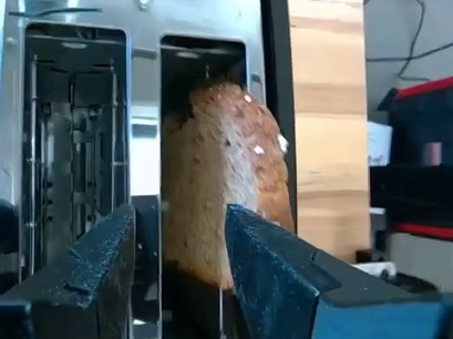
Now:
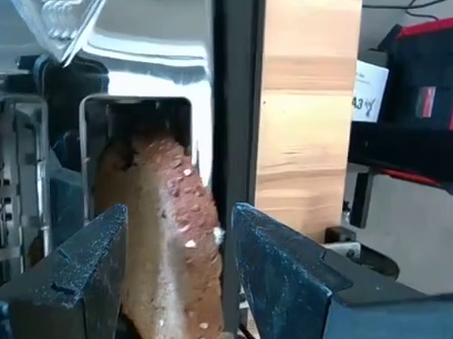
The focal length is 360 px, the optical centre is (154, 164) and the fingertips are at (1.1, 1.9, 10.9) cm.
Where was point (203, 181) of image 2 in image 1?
[262, 106]
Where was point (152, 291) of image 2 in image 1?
[215, 224]
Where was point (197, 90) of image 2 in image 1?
[250, 36]
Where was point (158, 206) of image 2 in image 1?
[221, 138]
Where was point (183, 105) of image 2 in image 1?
[235, 61]
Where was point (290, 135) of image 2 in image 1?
[316, 154]
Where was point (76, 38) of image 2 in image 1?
out of view
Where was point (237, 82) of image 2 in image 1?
[280, 41]
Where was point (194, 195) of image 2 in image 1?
[256, 113]
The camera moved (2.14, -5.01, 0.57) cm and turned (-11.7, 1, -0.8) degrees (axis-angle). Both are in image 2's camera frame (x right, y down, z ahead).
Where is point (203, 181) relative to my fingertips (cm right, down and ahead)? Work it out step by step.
Same point in image 1: (262, 106)
Lens distortion: small
Corrected for the turn = (262, 106) rotated by (11.7, -1, 0.8) degrees = (262, 29)
Shift in y = 29 − 181 = -152 px
Pixels from centre = 29 − 164 = -135 px
Depth = (focal length × move down − pixels from centre × move ahead) ÷ shift = (360 × (-5.01) − (-135) × 0.57) ÷ (-152) = (-1803.6 − (-76.95)) ÷ (-152) = -1726.65 ÷ (-152) = 11.4 cm
Right of the camera = (x − centre x) × depth ÷ focal length = (203 − 154) × 11.4 ÷ 360 = 1.6 cm
Down from the camera = (y − centre y) × depth ÷ focal length = (181 − 164) × 11.4 ÷ 360 = 0.5 cm
From the fingertips = (right, down, depth) − fingertips = (1.6, 0.5, 11.4) − (1.1, 1.9, 10.9) = (0.5, -1.4, 0.5) cm
Between the fingers? maybe
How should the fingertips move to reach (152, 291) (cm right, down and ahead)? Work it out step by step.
Same point in image 1: (215, 224)
Lens distortion: small
Corrected for the turn = (215, 224) rotated by (11.7, -1, 0.8) degrees = (207, 151)
Shift in y = 151 − 291 = -140 px
Pixels from centre = 151 − 164 = -13 px
Depth = (focal length × move down − pixels from centre × move ahead) ÷ shift = (360 × (-5.01) − (-13) × 0.57) ÷ (-140) = (-1803.6 − (-7.41)) ÷ (-140) = -1796.19 ÷ (-140) = 12.8 cm
Right of the camera = (x − centre x) × depth ÷ focal length = (152 − 154) × 12.8 ÷ 360 = -0.1 cm
Down from the camera = (y − centre y) × depth ÷ focal length = (291 − 164) × 12.8 ÷ 360 = 4.5 cm
From the fingertips = (right, down, depth) − fingertips = (-0.1, 4.5, 12.8) − (1.1, 1.9, 10.9) = (-1.2, 2.6, 1.9) cm
Between the fingers? no
